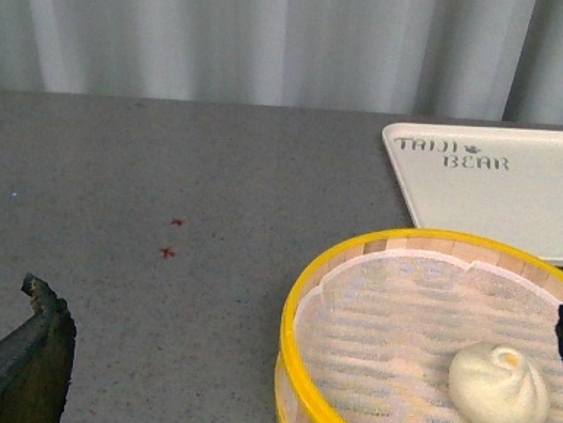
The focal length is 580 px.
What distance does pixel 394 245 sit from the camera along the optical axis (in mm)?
439

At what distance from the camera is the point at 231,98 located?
793mm

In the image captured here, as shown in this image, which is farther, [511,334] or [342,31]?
[342,31]

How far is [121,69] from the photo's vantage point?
77.3cm

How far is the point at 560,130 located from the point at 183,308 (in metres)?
0.575

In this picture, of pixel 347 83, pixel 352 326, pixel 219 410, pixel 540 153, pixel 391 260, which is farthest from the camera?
pixel 347 83

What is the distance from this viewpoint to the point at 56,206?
54.2cm

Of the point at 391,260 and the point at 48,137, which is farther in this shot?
the point at 48,137

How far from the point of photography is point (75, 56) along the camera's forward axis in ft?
2.448

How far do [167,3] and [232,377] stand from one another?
48.6 cm

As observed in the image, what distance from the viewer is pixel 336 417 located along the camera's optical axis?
296 millimetres

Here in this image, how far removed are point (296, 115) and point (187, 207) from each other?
26.7 cm

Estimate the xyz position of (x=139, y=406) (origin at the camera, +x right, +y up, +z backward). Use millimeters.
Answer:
(-89, -121, -361)

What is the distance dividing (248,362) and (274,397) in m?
0.033

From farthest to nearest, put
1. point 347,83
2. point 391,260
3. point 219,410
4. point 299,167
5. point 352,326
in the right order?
point 347,83 → point 299,167 → point 391,260 → point 352,326 → point 219,410

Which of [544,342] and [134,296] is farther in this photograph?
[134,296]

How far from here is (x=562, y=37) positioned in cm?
72.4

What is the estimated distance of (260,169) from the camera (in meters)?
0.630

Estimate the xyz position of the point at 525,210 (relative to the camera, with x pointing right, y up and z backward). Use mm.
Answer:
(245, 1, -593)

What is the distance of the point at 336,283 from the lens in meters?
0.419

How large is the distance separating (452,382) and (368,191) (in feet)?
0.919

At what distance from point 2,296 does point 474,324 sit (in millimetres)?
349

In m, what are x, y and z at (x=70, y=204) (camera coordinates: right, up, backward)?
(-0.200, 0.006, -0.546)
